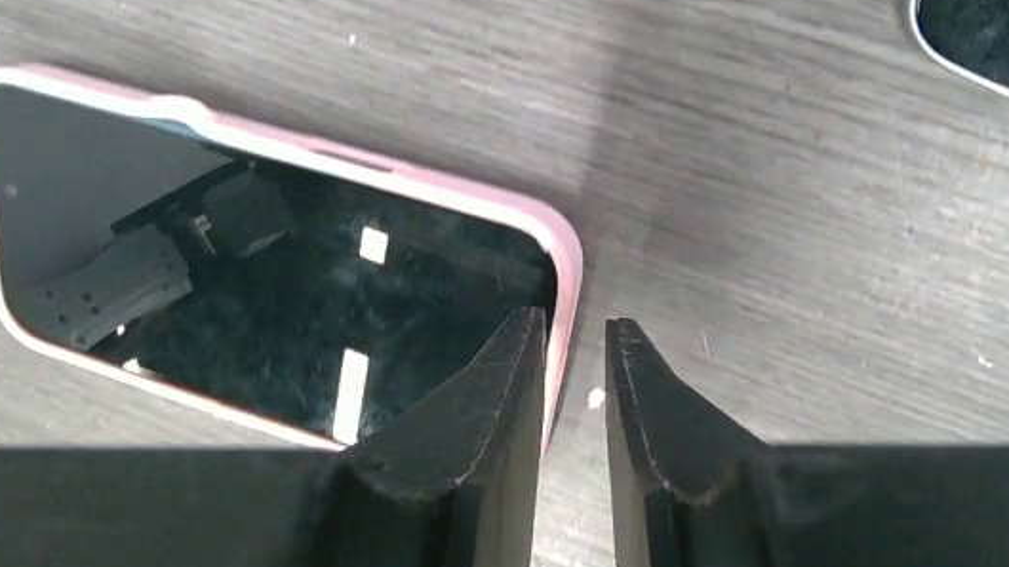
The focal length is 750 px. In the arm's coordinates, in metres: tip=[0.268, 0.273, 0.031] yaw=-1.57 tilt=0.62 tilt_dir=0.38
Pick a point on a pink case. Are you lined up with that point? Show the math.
Pink case: at (309, 151)
Spot straight below the gripper: (589, 308)
Offset right in the picture ≈ -0.061 m
Offset up in the picture ≈ 0.032 m
Picture right, in the arm's axes = (cos(yaw), sin(yaw)) = (cos(-1.57), sin(-1.57)) = (0.001, -1.000)
Picture up, in the arm's axes = (-sin(yaw), cos(yaw)) = (1.000, 0.001)
Move = offset right * picture right + offset up * picture up = -0.061 * (0.001, -1.000) + 0.032 * (1.000, 0.001) = (0.032, 0.061) m
Target = tip + move = (0.268, 0.273) + (0.032, 0.061) = (0.300, 0.334) m
Distance to move = sqrt(0.032^2 + 0.061^2) = 0.069 m
Lined up (within 0.02 m)? 0.069 >= 0.02, so no
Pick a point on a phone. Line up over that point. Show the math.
Phone: at (280, 282)
Spot straight below the gripper: (589, 308)
Offset right in the picture ≈ -0.072 m
Offset up in the picture ≈ 0.001 m
Picture right, in the arm's axes = (cos(yaw), sin(yaw)) = (cos(-1.57), sin(-1.57)) = (0.001, -1.000)
Picture up, in the arm's axes = (-sin(yaw), cos(yaw)) = (1.000, 0.001)
Move = offset right * picture right + offset up * picture up = -0.072 * (0.001, -1.000) + 0.001 * (1.000, 0.001) = (0.001, 0.072) m
Target = tip + move = (0.268, 0.273) + (0.001, 0.072) = (0.269, 0.345) m
Distance to move = sqrt(0.001^2 + 0.072^2) = 0.072 m
Lined up to begin with (within 0.02 m)? 0.072 >= 0.02, so no
